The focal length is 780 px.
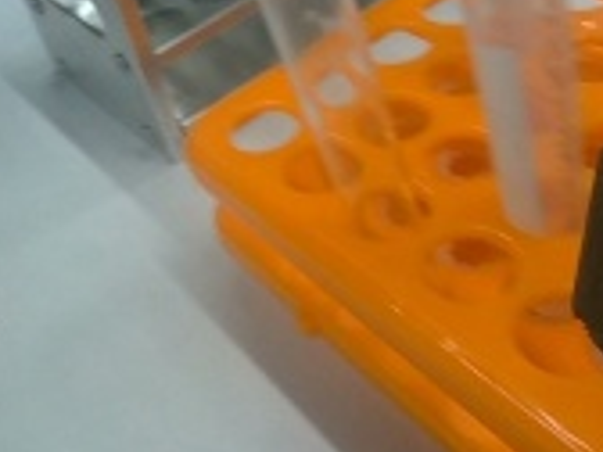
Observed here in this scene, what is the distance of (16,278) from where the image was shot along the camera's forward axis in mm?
243

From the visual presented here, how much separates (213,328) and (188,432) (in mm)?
32

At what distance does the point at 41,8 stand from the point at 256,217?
165mm

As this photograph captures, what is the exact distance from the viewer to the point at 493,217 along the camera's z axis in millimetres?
161

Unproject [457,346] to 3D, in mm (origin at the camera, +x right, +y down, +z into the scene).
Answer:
(27, 21, 141)

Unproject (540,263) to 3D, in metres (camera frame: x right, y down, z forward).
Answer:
(0.044, 0.007, 0.151)

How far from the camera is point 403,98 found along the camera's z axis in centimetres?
19.4

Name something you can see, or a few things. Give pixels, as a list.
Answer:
- uncapped clear tube (332, 55)

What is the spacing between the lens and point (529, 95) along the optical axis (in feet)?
0.442

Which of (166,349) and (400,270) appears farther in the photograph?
(166,349)

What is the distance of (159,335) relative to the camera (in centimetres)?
21.7

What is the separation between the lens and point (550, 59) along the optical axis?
13.0 centimetres

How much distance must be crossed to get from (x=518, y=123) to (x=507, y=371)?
42 millimetres

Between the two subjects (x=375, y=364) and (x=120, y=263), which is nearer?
(x=375, y=364)

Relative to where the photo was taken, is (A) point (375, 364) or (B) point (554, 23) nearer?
(B) point (554, 23)

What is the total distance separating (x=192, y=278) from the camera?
23.0 cm

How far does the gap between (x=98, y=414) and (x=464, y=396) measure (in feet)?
0.339

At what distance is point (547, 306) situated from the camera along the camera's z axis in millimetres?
145
